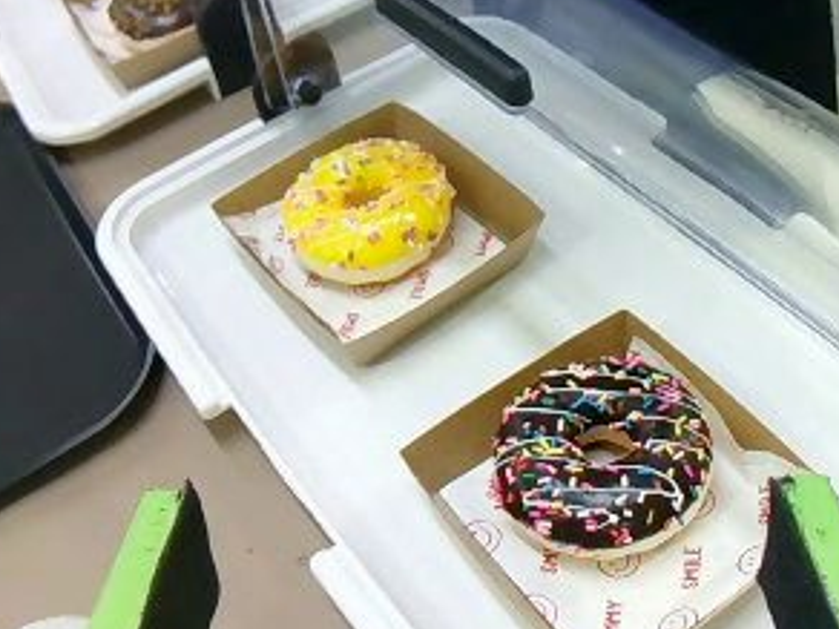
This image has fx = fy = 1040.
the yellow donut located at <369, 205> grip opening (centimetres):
9
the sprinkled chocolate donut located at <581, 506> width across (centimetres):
9
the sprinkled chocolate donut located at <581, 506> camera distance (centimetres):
41
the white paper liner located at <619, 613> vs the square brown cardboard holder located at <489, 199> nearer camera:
white paper liner
